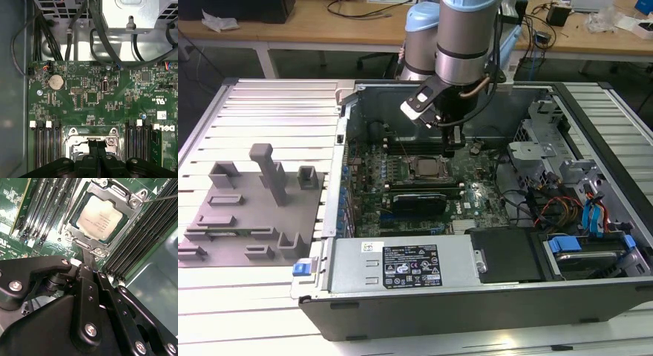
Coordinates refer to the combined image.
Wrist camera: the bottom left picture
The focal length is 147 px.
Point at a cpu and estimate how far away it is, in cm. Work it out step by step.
Position in the image: (99, 218)
Edges: (87, 236), (109, 201)
Apparent span = √((109 − 87)² + (236 − 201)²) = 41 px
Actual span ≈ 4.5 cm
Distance = focal length × actual span ÷ apparent span = 147 × 4.5 ÷ 41 = 16.1 cm
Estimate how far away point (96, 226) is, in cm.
17.4
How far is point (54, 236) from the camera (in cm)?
18.7
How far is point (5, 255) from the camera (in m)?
0.204
